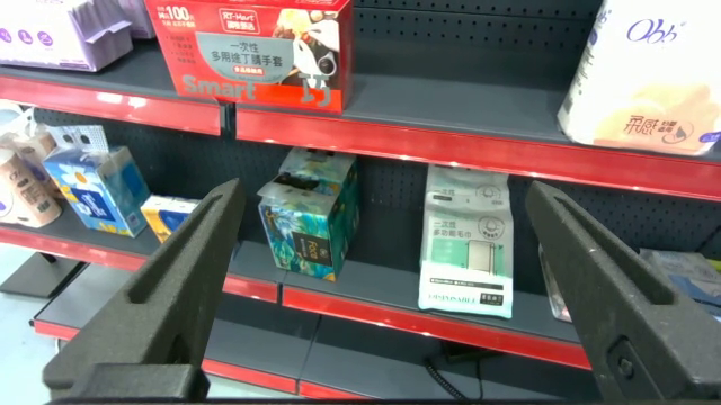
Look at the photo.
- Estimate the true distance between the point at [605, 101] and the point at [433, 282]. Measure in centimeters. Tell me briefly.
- 40.3 centimetres or so.
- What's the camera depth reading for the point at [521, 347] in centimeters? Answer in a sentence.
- I'd estimate 65.7 centimetres.
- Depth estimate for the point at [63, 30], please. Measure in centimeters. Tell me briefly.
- Looks like 49.0 centimetres.
